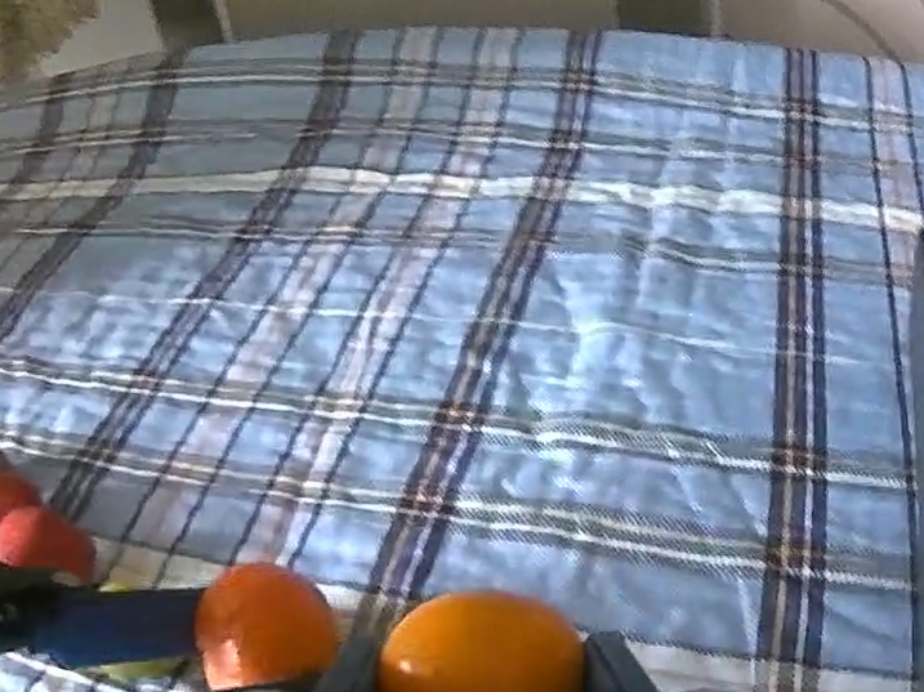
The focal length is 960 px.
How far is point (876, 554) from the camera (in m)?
0.240
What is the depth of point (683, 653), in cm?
23.1
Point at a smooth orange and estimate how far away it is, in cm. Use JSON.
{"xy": [263, 623], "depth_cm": 21.9}
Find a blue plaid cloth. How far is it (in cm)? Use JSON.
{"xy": [392, 315], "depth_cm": 34.8}
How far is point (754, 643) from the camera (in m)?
0.229
